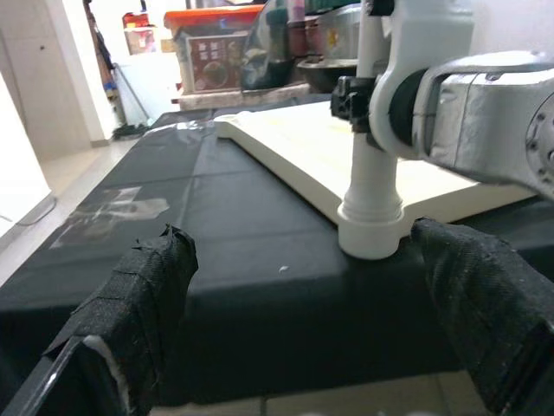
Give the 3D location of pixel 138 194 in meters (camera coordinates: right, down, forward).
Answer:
(-0.193, -0.018, 0.487)

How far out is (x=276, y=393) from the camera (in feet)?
0.981

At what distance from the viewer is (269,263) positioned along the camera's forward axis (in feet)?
1.021

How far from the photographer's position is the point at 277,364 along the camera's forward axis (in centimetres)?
29.2

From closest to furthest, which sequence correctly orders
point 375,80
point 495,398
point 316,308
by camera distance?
point 495,398, point 375,80, point 316,308

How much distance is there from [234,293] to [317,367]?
3.74 inches

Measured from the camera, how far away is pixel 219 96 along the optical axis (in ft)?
4.521

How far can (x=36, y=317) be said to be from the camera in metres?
0.279

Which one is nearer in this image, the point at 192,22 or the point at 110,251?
the point at 110,251

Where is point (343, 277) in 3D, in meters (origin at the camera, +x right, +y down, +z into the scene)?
(0.053, 0.057, 0.285)

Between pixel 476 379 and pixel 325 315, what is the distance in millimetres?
214

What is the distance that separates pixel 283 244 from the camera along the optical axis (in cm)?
33.9

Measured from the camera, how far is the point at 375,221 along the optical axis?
0.913ft

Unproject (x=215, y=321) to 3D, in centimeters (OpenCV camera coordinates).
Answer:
(-5.0, 9.2, 28.3)

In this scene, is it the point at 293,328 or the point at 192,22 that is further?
the point at 192,22

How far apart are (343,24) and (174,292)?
1143 millimetres

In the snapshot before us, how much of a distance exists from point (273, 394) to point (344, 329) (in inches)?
3.36

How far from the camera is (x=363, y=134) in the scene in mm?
246

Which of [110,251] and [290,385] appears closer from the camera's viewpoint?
[290,385]

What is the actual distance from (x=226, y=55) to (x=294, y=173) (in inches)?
42.62

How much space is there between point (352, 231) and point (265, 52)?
1265mm

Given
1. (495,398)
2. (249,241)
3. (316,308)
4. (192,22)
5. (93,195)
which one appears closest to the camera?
(495,398)

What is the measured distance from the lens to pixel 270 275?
0.971ft
